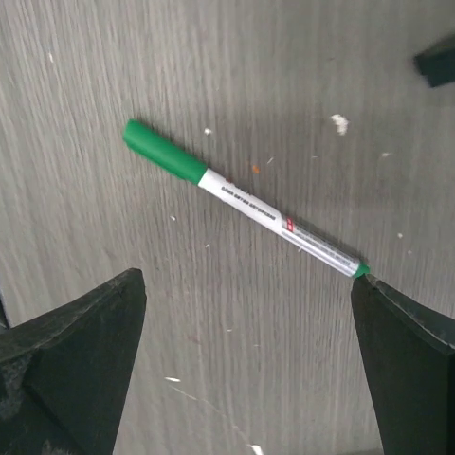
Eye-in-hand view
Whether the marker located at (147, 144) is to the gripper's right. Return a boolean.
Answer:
False
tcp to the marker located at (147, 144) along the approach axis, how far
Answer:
About 8 cm.
